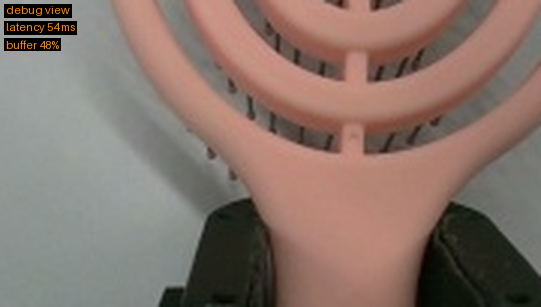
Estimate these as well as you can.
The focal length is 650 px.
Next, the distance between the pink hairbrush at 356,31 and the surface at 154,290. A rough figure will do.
6 cm
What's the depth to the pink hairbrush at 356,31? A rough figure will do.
8 cm
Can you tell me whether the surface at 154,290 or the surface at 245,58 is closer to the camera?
the surface at 245,58
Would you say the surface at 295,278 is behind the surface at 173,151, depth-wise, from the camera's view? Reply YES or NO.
NO
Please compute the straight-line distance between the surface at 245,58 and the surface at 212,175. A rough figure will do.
4 cm
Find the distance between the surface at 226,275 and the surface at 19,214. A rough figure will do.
5 cm
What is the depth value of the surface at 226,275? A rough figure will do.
7 cm
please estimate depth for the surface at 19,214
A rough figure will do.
11 cm
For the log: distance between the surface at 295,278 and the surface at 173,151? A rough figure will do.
4 cm
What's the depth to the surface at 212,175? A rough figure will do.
11 cm
